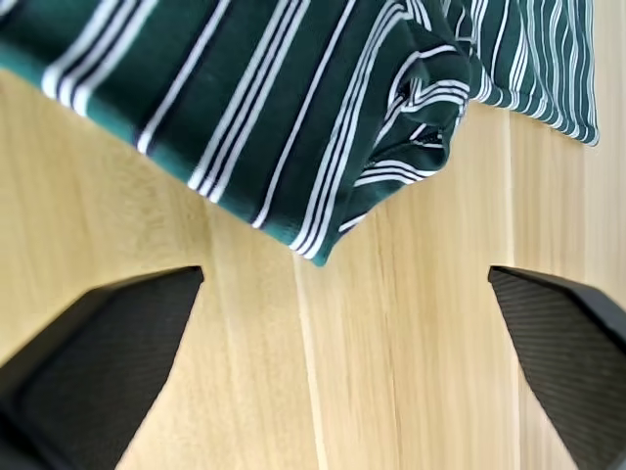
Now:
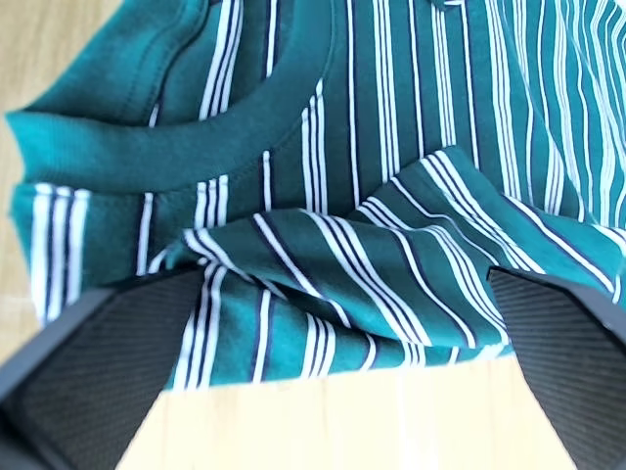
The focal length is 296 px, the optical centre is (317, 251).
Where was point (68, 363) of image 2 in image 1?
on the gripper
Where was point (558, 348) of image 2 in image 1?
on the gripper
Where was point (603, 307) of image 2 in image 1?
on the gripper
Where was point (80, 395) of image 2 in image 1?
on the gripper
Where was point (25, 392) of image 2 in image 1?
on the gripper
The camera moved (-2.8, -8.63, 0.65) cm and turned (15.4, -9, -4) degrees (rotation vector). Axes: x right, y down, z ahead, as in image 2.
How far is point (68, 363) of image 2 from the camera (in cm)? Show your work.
In image 1: it moves with the camera, so can't triangulate
Depth: about 5.1 cm
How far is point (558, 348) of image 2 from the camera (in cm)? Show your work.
In image 1: it moves with the camera, so can't triangulate
Depth: about 6.7 cm
